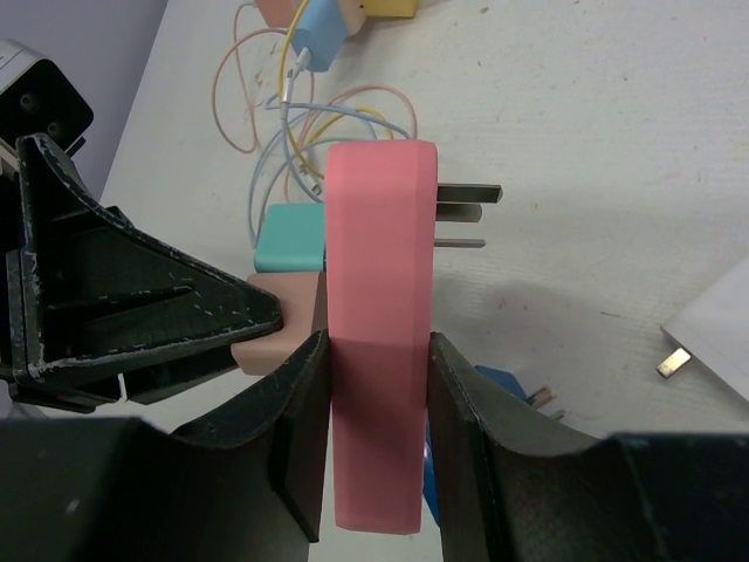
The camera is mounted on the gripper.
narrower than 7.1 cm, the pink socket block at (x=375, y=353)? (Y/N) Y
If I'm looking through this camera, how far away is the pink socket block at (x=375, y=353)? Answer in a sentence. The estimated depth of the pink socket block at (x=375, y=353) from the camera is 133 mm.
